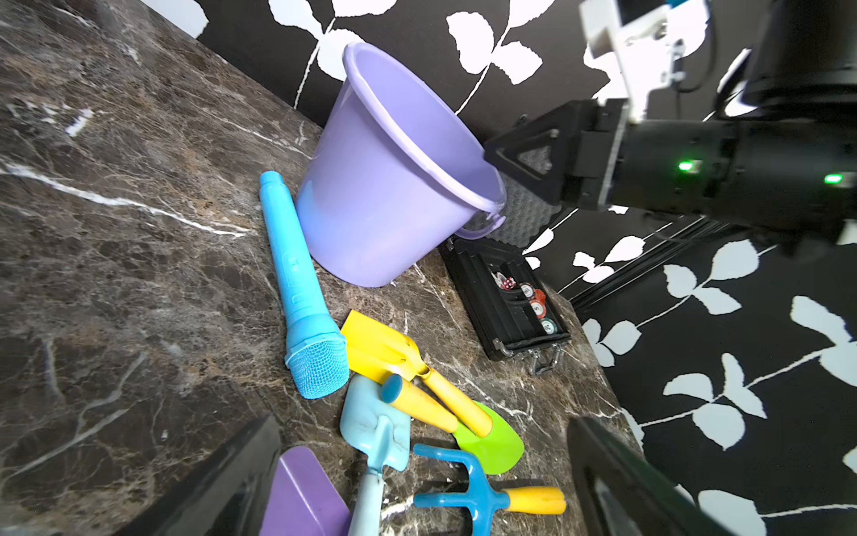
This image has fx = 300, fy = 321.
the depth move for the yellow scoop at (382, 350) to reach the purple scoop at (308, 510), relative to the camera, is closer
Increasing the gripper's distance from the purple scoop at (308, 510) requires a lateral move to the right.
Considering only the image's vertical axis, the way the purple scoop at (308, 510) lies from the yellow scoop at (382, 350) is down.
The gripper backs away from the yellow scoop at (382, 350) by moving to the right.
